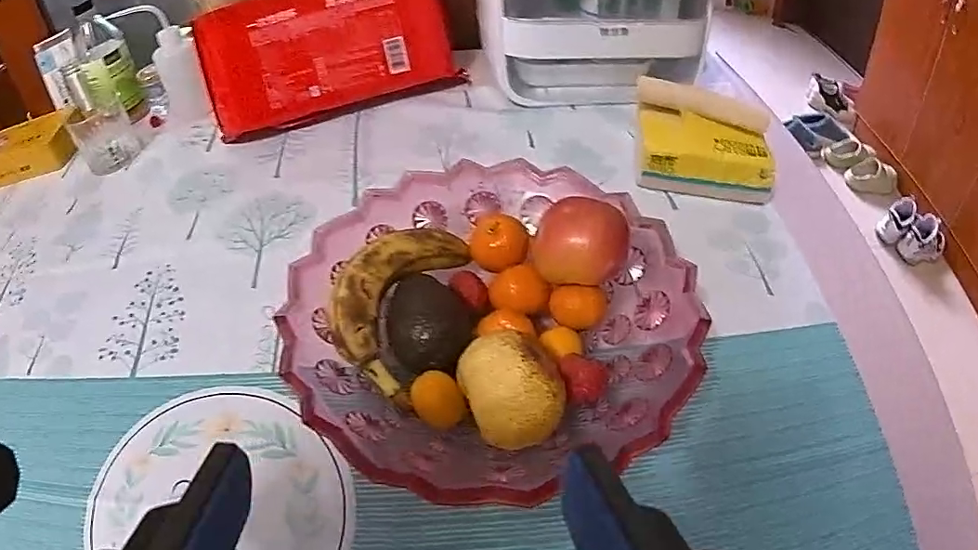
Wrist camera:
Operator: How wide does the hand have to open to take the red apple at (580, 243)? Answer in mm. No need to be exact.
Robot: The red apple at (580, 243) is approximately 66 millimetres in width.
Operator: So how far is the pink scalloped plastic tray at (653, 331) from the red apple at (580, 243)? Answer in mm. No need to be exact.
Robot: As the crow flies, the pink scalloped plastic tray at (653, 331) to the red apple at (580, 243) is 76 millimetres.
